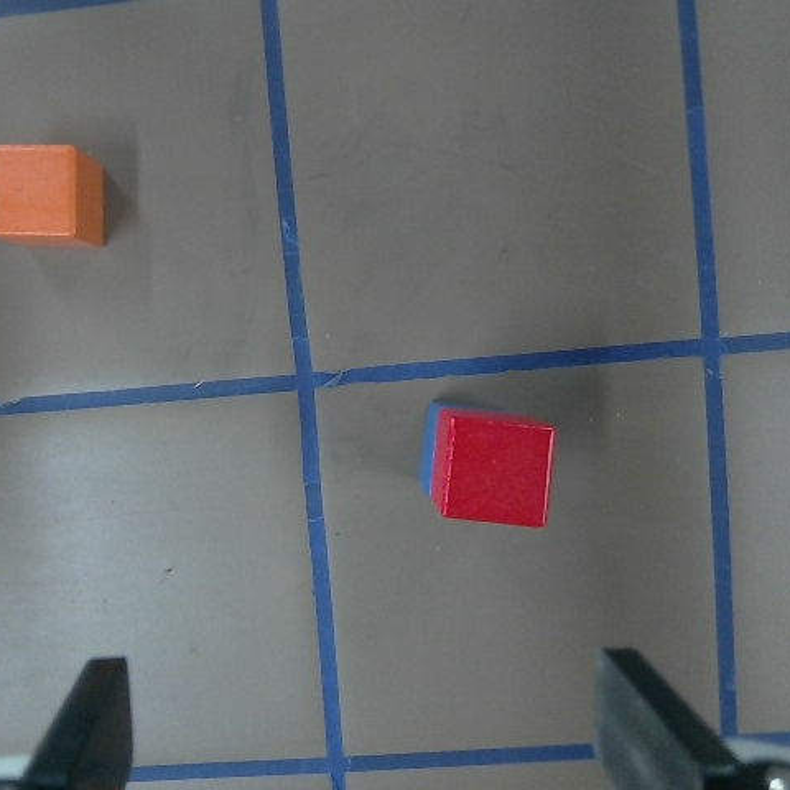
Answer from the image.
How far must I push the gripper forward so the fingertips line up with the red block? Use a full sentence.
The along-axis distance from the fingertips to the red block works out to 20.2 cm.
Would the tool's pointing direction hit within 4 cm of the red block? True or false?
false
